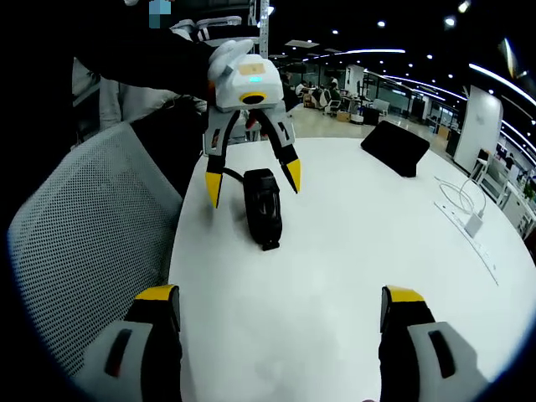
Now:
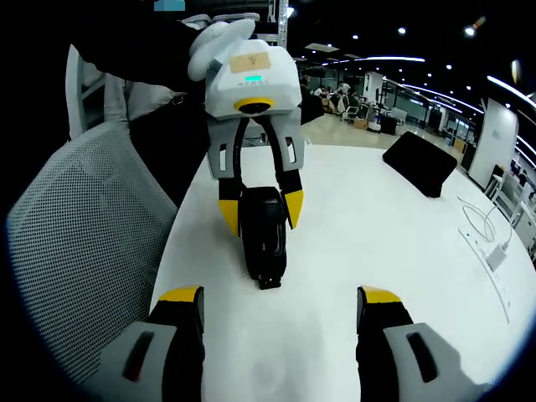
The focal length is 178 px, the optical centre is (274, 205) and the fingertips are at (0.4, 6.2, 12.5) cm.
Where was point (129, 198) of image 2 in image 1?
[138, 192]
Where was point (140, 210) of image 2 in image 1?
[148, 203]
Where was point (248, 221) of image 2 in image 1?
[249, 192]
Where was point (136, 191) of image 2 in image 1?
[145, 185]
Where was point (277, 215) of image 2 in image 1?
[273, 187]
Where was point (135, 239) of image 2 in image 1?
[143, 230]
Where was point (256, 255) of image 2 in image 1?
[258, 221]
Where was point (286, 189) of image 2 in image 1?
[286, 160]
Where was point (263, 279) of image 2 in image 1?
[264, 242]
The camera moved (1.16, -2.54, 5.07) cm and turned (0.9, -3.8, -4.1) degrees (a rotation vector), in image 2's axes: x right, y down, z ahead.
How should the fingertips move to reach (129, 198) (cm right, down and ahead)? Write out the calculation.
Same point in image 1: (138, 192)
Lens distortion: too large to triangulate
Depth by eye ~ 20.4 cm
Right of the camera ~ -22.2 cm
Down from the camera ~ -1.1 cm
From the fingertips = (right, down, depth) - fingertips = (-22.2, -1.1, 20.4) - (0.4, 6.2, 12.5) = (-22.6, -7.3, 7.9) cm
If I closed now, would that point be between the fingertips? no
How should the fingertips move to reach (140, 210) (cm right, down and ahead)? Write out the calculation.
Same point in image 1: (148, 203)
Lens distortion: too large to triangulate
Depth by eye ~ 22.1 cm
Right of the camera ~ -21.1 cm
Down from the camera ~ 0.8 cm
From the fingertips = (right, down, depth) - fingertips = (-21.1, 0.8, 22.1) - (0.4, 6.2, 12.5) = (-21.5, -5.4, 9.6) cm
If I closed now, would that point be between the fingertips? no
